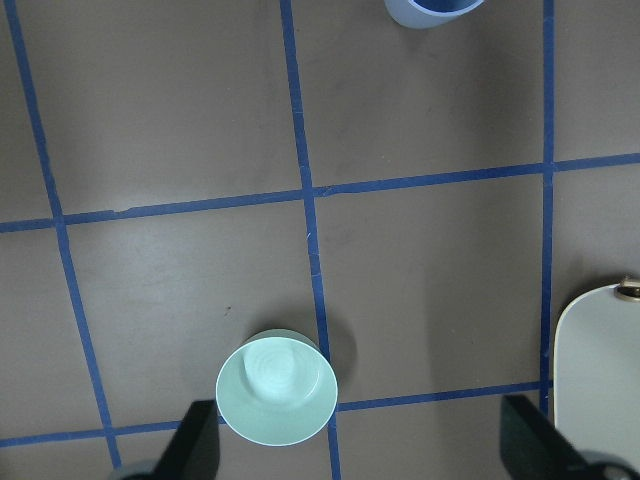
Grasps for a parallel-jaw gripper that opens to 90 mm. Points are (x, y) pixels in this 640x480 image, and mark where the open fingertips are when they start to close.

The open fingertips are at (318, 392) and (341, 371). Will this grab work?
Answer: No

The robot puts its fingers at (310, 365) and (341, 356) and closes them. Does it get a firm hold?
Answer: Yes

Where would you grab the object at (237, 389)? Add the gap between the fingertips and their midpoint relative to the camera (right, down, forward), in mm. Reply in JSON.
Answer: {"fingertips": [[313, 380], [345, 383]], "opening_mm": 34, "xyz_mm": [4, 154, 489]}

